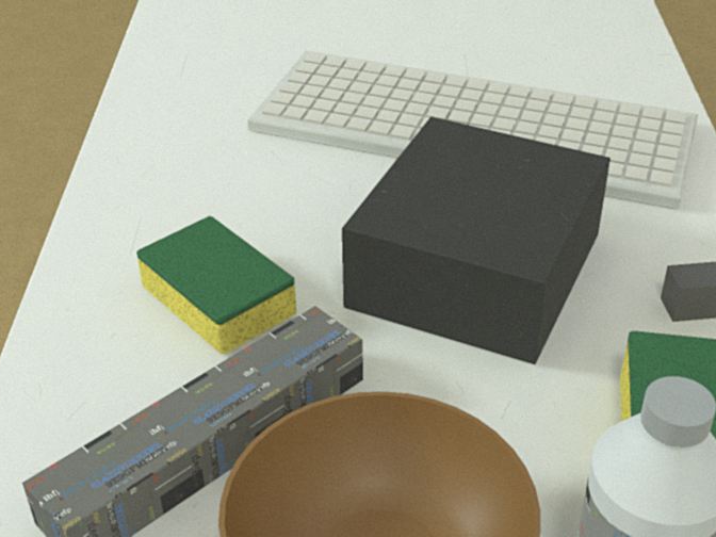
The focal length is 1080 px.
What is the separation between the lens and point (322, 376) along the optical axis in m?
0.65

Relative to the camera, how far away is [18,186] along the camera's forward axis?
228.8cm

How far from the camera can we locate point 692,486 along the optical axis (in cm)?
46.5

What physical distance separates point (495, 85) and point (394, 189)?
257 mm

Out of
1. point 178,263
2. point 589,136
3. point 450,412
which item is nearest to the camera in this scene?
point 450,412

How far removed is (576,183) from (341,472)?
0.866ft

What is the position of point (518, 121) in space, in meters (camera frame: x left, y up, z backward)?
(-0.134, 0.122, -0.895)

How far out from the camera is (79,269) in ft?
2.53

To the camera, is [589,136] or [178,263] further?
[589,136]

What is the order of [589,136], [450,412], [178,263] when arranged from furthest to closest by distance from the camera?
[589,136]
[178,263]
[450,412]

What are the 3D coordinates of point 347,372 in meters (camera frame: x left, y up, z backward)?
(0.006, -0.064, -0.663)

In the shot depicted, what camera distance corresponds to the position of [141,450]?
1.932 ft

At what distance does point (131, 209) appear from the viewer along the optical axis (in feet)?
2.71

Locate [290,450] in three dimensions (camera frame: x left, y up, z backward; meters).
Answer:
(0.037, -0.100, -0.591)

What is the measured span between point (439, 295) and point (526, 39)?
440mm

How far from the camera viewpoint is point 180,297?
708 mm

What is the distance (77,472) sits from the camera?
22.72 inches

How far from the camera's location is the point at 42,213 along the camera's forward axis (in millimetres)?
2212

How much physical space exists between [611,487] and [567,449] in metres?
0.15

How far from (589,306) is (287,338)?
21.6cm

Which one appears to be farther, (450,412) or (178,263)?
(178,263)

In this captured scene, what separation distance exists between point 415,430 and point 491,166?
223 mm

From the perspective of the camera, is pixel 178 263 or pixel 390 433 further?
pixel 178 263
